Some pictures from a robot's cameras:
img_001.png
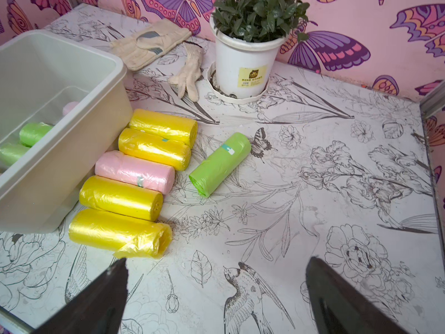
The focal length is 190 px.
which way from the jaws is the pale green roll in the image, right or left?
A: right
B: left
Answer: B
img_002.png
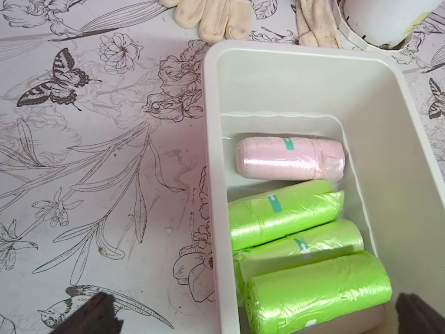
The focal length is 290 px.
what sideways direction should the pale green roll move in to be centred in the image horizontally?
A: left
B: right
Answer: A
